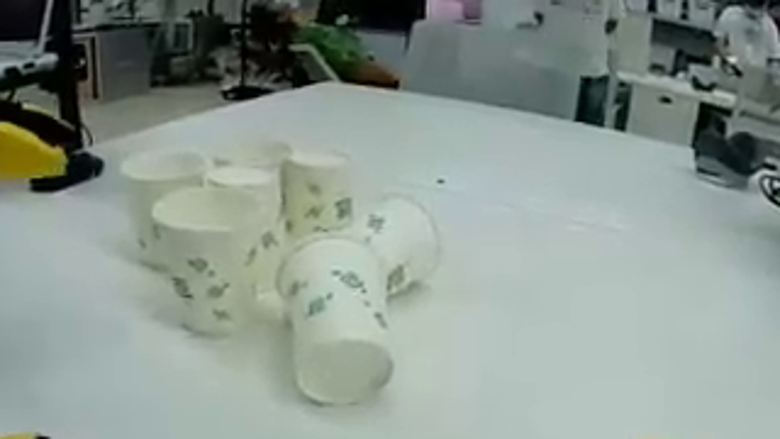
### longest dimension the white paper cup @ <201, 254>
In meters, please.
0.100

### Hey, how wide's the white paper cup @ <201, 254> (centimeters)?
5.1

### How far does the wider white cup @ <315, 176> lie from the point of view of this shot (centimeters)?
41.3

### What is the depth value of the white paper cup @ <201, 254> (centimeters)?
30.8

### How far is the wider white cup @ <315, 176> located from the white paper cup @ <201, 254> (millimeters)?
136

